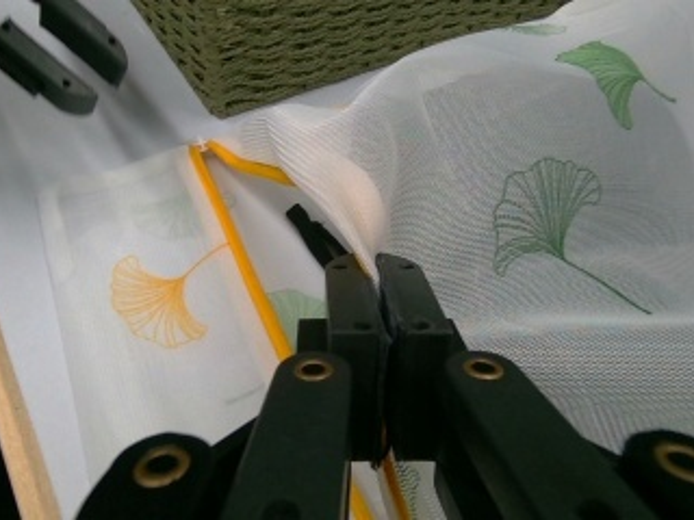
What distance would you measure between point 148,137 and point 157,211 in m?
0.060

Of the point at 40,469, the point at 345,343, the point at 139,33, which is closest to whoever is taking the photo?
the point at 345,343

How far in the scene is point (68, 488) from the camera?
0.538ft

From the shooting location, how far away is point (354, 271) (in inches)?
4.28

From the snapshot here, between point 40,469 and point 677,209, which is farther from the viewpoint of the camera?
point 677,209

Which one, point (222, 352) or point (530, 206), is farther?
point (530, 206)

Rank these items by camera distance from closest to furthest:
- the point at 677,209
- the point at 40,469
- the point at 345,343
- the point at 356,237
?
the point at 345,343 < the point at 356,237 < the point at 40,469 < the point at 677,209

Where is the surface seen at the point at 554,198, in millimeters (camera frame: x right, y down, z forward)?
(101, -30, 235)

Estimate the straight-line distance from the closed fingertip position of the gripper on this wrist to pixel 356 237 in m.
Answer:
0.022

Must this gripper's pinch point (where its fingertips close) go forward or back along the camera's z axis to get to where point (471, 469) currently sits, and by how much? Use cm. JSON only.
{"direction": "back", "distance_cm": 4.6}

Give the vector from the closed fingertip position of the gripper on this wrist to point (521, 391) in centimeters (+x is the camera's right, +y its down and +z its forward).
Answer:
(2.0, 1.2, -4.6)

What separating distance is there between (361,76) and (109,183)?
17.8 cm

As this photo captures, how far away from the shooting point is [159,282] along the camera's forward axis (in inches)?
8.32

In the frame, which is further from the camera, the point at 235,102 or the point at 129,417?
the point at 235,102

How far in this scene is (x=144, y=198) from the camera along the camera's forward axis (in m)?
0.238

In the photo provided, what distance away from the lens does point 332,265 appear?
0.375 ft

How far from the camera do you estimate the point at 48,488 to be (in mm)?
164

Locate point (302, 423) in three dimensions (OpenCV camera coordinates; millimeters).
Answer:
(-6, 21, 60)

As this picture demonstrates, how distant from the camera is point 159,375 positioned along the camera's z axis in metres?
0.188

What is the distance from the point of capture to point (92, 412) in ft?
0.586

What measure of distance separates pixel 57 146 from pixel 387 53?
0.215 metres

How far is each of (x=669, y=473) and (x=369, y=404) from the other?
0.042 metres

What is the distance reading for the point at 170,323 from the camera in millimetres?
201

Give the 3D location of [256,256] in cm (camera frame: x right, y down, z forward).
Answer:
(-4.3, -0.2, 22.4)

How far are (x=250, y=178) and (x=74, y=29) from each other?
10.2 cm

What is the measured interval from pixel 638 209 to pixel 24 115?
1.138 feet

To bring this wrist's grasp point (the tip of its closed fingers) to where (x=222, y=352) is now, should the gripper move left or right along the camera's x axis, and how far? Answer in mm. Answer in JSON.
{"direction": "left", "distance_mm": 57}
